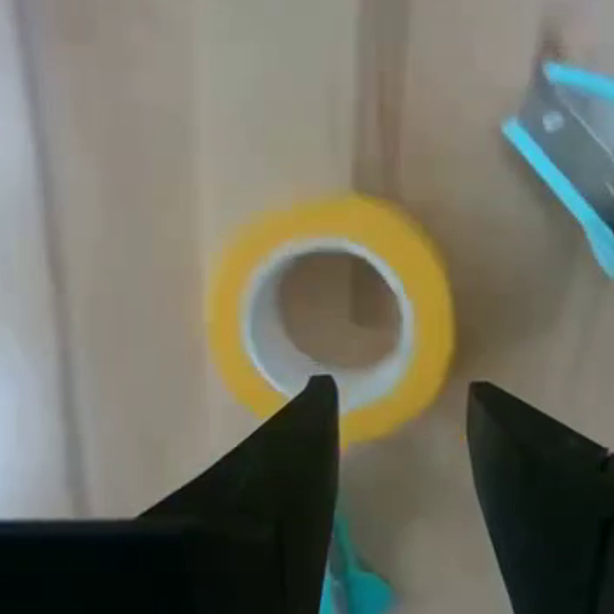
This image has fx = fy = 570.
What's the depth to the tape, in centimetres? Reply in plain English. The depth is 13.7 centimeters.
Wider than 5 centimeters? I mean the tape. yep
